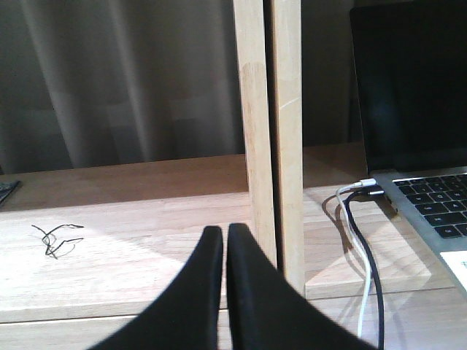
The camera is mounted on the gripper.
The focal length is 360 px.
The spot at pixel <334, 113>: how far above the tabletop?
Its height is 32 millimetres.
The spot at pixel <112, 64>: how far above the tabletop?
Its height is 154 millimetres.
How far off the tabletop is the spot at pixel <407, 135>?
Its height is 52 millimetres.
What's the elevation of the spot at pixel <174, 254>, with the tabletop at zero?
Its height is 0 millimetres.
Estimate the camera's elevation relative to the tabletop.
The camera is at 243 millimetres.
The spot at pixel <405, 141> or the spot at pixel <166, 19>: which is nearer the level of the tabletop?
The spot at pixel <405, 141> is lower.
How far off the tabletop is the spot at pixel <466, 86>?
It's 103 millimetres up.
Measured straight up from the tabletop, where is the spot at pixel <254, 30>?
Its height is 220 millimetres.
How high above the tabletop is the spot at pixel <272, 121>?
Its height is 153 millimetres.
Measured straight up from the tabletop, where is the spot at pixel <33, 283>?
Its height is 0 millimetres.
